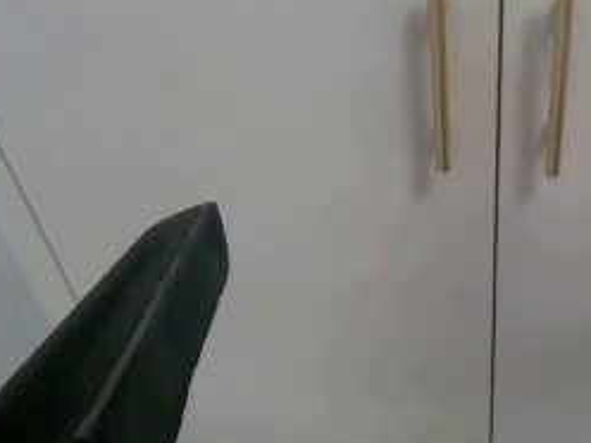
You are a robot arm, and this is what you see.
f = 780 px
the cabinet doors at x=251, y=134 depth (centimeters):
63.1
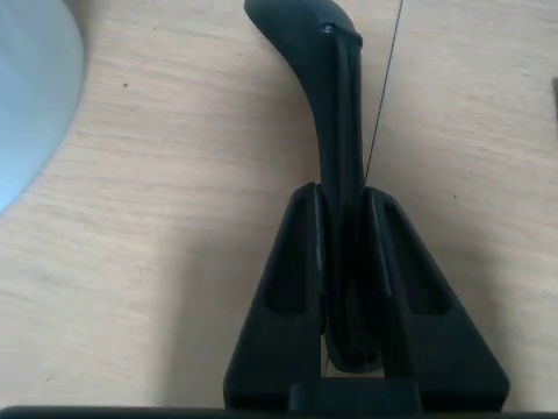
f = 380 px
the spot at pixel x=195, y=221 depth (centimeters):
16.4
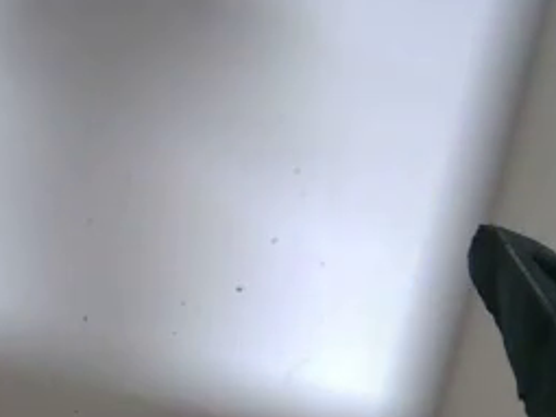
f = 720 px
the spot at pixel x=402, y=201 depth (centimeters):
38.5
